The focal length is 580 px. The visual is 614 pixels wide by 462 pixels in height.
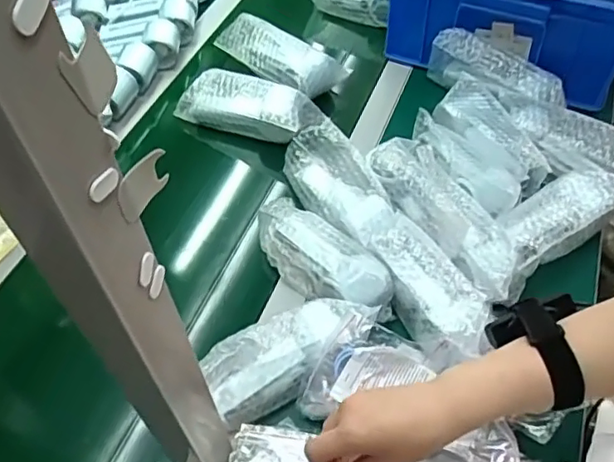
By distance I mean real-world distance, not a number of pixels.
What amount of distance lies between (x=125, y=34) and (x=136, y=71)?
12.0 centimetres

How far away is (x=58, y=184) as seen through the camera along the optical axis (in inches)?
8.45

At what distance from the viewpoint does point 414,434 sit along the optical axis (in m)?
0.409

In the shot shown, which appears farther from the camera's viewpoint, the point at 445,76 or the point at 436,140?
the point at 445,76

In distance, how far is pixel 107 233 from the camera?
25.5 cm

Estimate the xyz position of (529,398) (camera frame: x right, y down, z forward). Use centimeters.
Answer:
(15.6, 11.7, 40.3)

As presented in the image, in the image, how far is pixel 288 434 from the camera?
0.532 meters

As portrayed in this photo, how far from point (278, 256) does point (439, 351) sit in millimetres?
208

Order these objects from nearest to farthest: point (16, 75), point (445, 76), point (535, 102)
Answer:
point (16, 75)
point (535, 102)
point (445, 76)

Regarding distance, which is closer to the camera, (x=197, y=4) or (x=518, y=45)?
(x=518, y=45)

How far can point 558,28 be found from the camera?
733 mm

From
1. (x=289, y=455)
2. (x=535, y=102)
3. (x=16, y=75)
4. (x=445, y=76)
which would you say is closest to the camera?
(x=16, y=75)

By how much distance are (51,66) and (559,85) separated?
0.704 meters

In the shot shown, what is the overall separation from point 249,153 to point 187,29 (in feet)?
0.830

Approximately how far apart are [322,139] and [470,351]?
31.6cm

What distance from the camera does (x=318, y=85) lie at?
0.866 meters

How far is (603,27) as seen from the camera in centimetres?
71.6

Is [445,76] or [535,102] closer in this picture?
[535,102]

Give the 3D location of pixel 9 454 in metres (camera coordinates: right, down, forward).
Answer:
(-0.374, 0.280, 0.723)

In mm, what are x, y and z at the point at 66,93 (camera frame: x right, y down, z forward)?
(-87, -50, 209)

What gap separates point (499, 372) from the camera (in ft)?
1.318

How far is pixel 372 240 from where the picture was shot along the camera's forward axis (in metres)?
0.605

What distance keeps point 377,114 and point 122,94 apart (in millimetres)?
419
